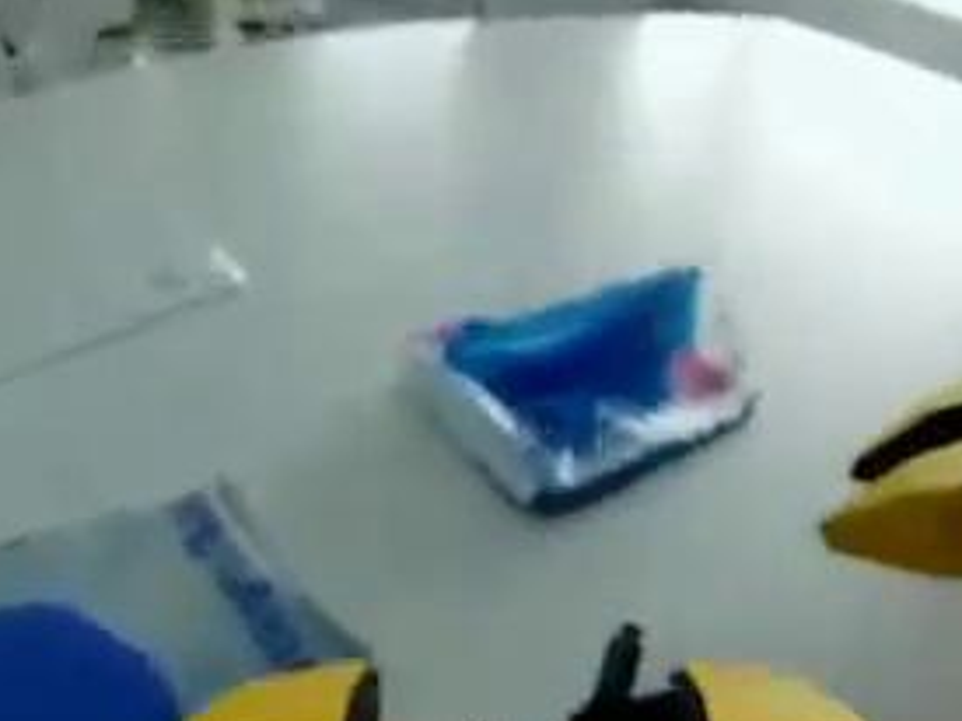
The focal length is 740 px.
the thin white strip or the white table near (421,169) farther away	white table
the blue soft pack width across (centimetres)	7.7
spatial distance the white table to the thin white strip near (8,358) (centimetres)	32.1
